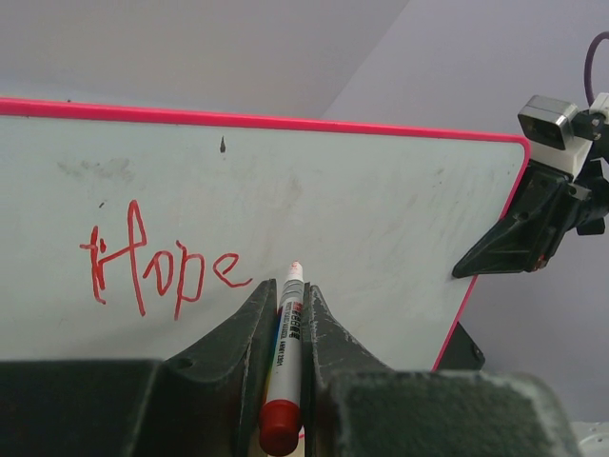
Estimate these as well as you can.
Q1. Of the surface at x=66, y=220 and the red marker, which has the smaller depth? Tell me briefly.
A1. The red marker, by the look of it.

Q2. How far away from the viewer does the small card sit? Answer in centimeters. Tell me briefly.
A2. I can't find the small card in this picture.

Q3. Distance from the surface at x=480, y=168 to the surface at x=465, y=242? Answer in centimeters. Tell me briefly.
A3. My estimate is 7.1 cm.

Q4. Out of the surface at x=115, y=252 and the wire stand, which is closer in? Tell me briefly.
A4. I don't see the wire stand anywhere in the frame.

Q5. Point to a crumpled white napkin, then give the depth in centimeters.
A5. This photo doesn't show any crumpled white napkin.

